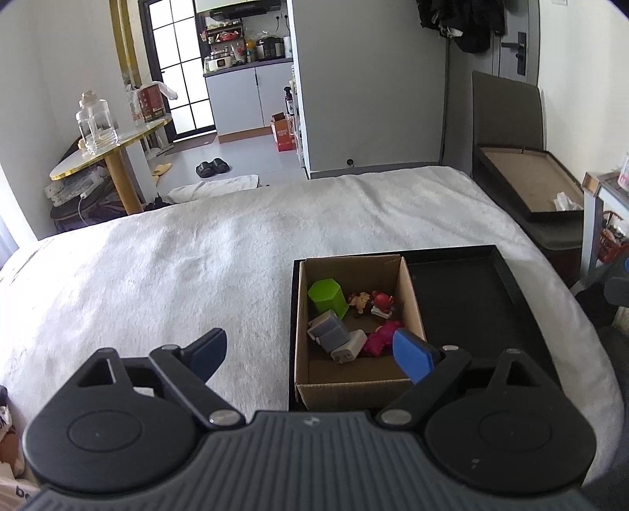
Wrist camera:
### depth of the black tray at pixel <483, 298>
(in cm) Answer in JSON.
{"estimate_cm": 42.0}

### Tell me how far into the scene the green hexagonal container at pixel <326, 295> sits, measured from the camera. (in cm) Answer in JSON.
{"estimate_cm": 38.9}

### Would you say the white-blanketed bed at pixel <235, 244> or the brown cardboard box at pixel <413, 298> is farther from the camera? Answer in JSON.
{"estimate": "white-blanketed bed"}

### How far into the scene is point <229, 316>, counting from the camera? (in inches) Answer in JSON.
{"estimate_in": 17.7}

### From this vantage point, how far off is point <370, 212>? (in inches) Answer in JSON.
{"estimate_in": 25.6}

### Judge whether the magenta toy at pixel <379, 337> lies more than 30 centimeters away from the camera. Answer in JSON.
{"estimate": true}

